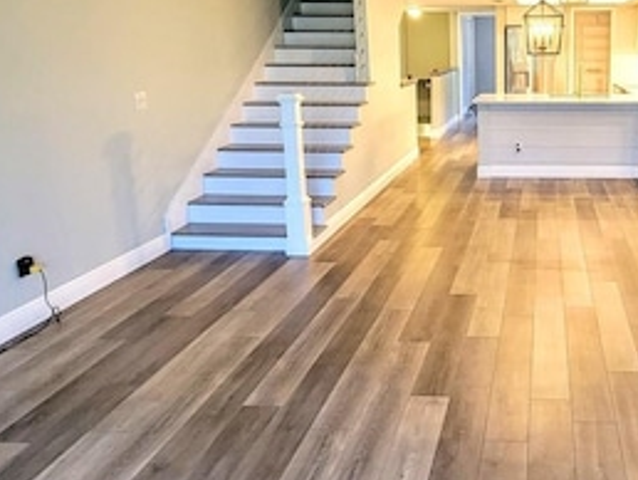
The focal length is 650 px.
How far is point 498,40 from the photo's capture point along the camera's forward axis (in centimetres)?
987

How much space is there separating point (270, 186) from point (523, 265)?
2.26m

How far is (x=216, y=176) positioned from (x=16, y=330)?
209 centimetres

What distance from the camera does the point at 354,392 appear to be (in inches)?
119

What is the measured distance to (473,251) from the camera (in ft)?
15.6

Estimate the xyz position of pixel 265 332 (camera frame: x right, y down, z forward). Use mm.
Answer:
(-222, 484, 3774)

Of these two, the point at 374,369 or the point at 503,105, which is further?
the point at 503,105

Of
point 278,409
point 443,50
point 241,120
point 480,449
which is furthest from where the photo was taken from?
point 443,50

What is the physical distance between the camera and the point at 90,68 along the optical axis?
4.43m

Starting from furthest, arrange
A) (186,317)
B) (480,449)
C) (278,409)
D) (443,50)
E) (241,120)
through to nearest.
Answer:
(443,50) > (241,120) > (186,317) > (278,409) > (480,449)

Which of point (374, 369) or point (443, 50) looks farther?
point (443, 50)

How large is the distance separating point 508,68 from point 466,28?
2126 mm

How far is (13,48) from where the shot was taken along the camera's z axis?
3.88 meters

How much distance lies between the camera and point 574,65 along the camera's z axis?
9537mm

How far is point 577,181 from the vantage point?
6.63 meters

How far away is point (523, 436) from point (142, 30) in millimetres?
3776

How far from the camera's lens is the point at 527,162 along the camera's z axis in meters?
7.02

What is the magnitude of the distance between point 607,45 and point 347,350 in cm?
785

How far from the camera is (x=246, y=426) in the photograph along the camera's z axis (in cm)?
288

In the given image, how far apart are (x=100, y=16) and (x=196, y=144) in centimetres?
141

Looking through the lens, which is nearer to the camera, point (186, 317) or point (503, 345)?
point (503, 345)

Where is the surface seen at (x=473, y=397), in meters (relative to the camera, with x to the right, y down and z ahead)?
(0.69, 0.68, 2.83)

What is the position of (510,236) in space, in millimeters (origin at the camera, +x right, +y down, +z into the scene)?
(1539, -30, 4995)
